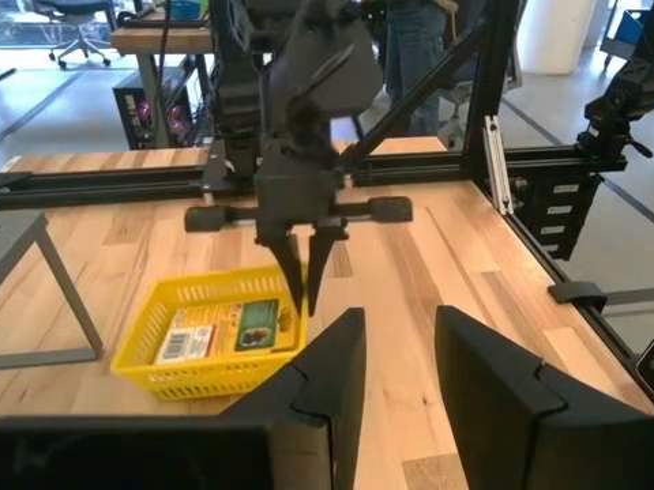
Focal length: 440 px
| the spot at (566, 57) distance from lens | 3.815 m |
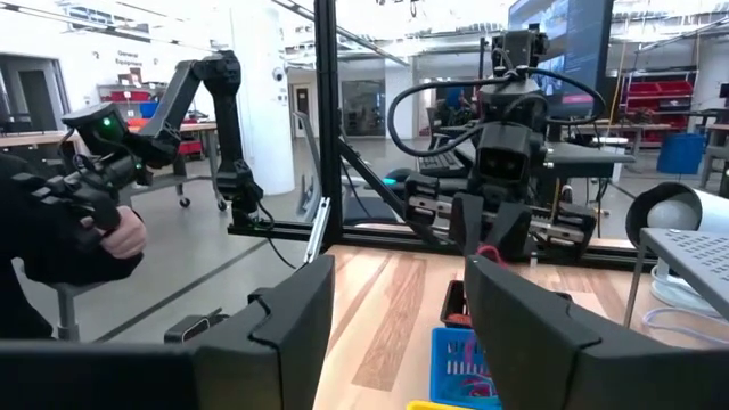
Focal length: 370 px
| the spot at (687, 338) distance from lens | 0.471 m |
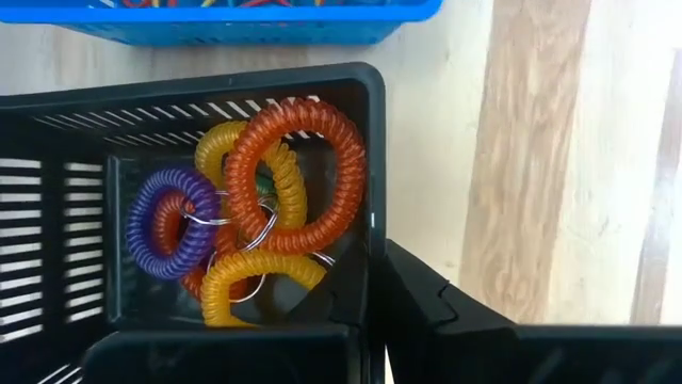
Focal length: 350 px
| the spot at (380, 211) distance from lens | 0.092 m |
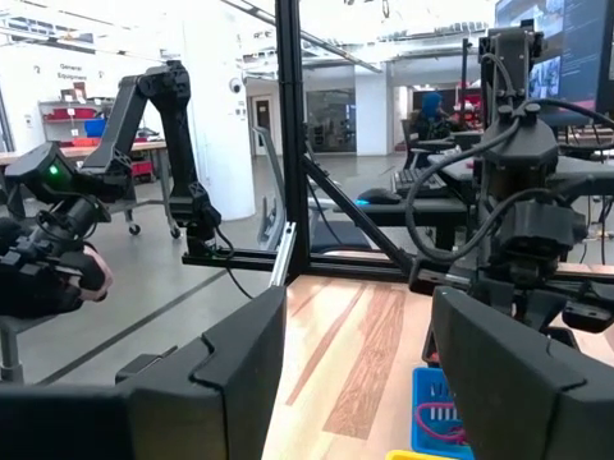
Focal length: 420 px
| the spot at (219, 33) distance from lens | 3.858 m |
